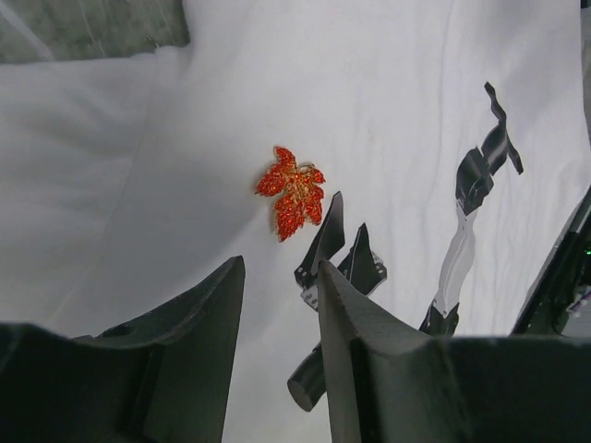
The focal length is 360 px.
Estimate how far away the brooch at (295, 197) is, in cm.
20.2
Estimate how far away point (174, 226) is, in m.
0.161
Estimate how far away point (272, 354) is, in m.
0.206
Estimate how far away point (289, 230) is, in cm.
19.4
